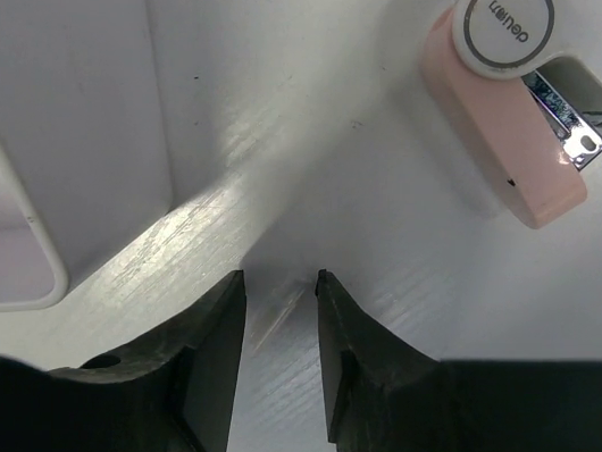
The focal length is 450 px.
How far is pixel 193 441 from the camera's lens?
0.260 ft

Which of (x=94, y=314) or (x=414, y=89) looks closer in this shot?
(x=414, y=89)

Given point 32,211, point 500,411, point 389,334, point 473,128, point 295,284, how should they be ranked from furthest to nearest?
point 295,284 → point 473,128 → point 389,334 → point 32,211 → point 500,411

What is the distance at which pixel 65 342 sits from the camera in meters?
0.159

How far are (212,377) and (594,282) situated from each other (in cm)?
12.8

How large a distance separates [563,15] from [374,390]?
10.6 centimetres

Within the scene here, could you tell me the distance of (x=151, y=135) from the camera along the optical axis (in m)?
0.125

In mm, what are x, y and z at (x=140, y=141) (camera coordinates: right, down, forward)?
(-42, -22, 116)

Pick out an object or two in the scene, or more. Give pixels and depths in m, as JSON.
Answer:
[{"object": "pink stapler", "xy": [498, 128], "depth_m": 0.113}]

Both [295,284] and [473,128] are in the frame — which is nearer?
[473,128]

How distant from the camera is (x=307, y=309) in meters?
0.152

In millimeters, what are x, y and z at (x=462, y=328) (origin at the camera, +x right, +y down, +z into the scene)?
(55, 35, 152)

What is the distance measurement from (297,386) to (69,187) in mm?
110

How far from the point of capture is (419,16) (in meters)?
0.130

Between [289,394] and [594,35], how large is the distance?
141 millimetres

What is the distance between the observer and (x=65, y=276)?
3.03 inches

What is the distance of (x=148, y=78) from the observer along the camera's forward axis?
125mm

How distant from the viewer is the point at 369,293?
0.493ft
